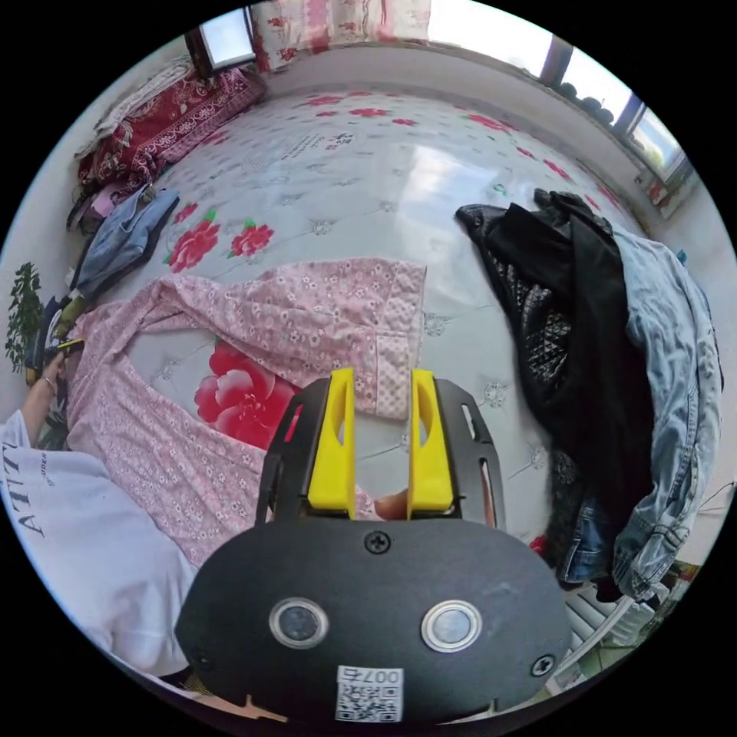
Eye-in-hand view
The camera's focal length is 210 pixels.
1. the depth at the surface at (384, 401)?
A) 166 millimetres
B) 240 millimetres
C) 115 millimetres
B
2. which one is more distant the surface at (337, 358) or the surface at (298, 485)
A) the surface at (337, 358)
B) the surface at (298, 485)
A
3. Find the distance between the surface at (358, 353) and the surface at (384, 401).
A) 34 millimetres
B) 61 millimetres
C) 19 millimetres
B
4. What's the camera depth reading for the surface at (358, 353)?
A) 343 millimetres
B) 243 millimetres
B
5. Work out how far the surface at (252, 358) is from the camera's viewpoint.
A) 256 millimetres
B) 141 millimetres
A
6. What's the distance from my viewpoint to the surface at (253, 480)?
A) 226 millimetres
B) 115 millimetres
C) 441 millimetres
D) 861 millimetres
A
7. Depth to the surface at (319, 525), please.
A) 32 millimetres
B) 47 millimetres
C) 22 millimetres
D) 15 millimetres
B
